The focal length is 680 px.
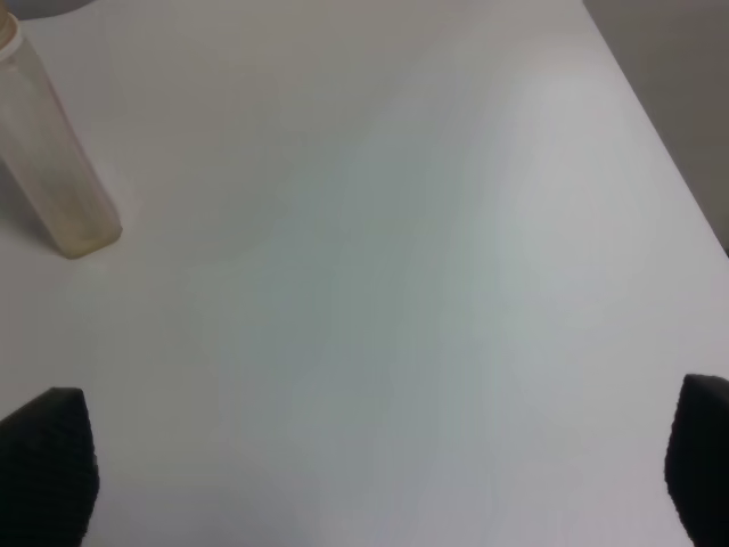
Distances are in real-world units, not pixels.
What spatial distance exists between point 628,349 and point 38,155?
39.4 centimetres

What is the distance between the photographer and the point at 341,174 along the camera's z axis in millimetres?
544

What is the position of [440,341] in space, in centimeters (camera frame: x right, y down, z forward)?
(5.1, 4.1, 44.8)

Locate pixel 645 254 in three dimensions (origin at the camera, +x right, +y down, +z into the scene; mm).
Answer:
(200, -16, 488)

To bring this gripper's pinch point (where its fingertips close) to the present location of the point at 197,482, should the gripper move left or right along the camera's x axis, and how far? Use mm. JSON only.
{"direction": "left", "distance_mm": 98}

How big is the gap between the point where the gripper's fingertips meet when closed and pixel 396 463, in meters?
0.288

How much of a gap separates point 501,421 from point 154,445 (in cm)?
20.6

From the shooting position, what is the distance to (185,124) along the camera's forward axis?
23.06 inches

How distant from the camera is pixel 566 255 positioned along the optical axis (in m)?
0.489

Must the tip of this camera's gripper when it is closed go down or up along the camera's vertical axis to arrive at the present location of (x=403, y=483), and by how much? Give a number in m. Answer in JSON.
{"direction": "down", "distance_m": 0.086}

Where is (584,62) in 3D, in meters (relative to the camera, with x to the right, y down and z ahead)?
(0.202, -0.195, 0.627)

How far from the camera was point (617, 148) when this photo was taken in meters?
0.555

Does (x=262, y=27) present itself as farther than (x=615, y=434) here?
Yes

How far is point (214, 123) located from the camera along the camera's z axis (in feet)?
1.922

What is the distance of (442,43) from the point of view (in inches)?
25.57

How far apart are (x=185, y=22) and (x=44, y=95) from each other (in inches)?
11.73

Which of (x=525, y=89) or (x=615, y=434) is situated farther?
(x=525, y=89)

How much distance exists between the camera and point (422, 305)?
46.5cm

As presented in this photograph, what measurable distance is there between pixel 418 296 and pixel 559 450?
0.442 ft

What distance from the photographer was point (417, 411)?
417mm

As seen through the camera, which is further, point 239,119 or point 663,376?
point 239,119

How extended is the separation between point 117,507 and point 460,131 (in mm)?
381

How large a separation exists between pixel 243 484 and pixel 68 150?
24.3 cm

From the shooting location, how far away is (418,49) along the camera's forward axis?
0.645 m

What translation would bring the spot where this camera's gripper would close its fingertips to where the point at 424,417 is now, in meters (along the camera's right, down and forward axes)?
(0.033, 0.054, 0.295)
